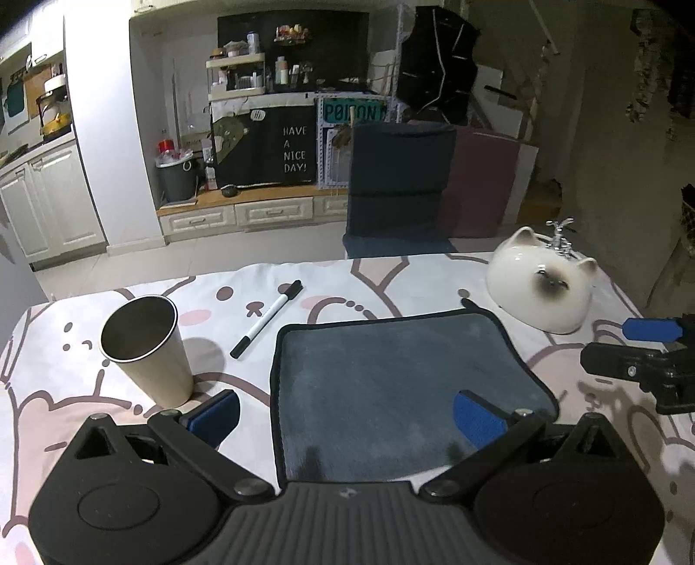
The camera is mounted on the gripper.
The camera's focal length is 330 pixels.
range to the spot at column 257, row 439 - 29.2 centimeters
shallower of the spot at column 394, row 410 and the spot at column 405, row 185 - the spot at column 394, row 410
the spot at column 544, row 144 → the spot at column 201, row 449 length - 317.2 centimeters
